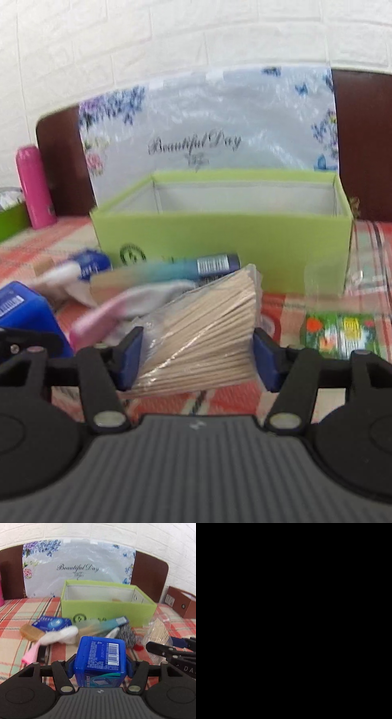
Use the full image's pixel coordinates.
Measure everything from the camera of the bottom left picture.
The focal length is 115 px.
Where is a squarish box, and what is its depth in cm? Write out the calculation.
Position in the image: (100, 662)
Edge pixels: (74, 661), (126, 662)
Span in the image = sqrt((126 - 74)^2 + (662 - 661)^2) = 52 px
Real span: about 5.1 cm
Distance from the camera = focal length * real span / span in the image = 115 * 5.1 / 52 = 11.3 cm
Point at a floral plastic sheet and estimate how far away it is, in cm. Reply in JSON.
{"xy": [78, 567], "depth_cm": 41.4}
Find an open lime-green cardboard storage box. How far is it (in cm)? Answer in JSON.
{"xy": [108, 609], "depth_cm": 29.2}
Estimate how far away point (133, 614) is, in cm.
31.9
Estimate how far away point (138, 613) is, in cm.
32.1
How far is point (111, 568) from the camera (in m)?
0.438
